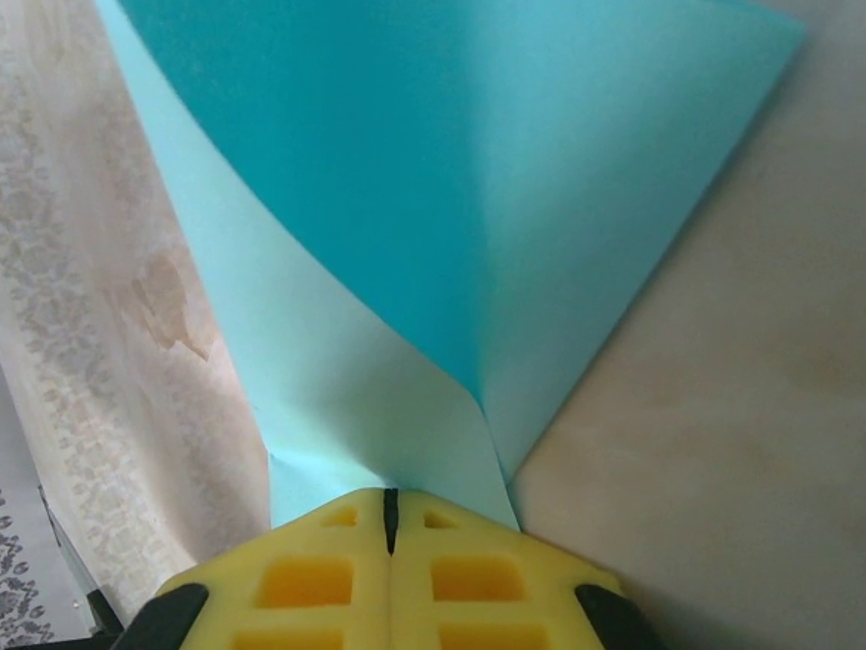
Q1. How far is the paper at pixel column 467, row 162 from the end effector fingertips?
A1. roughly 59 mm

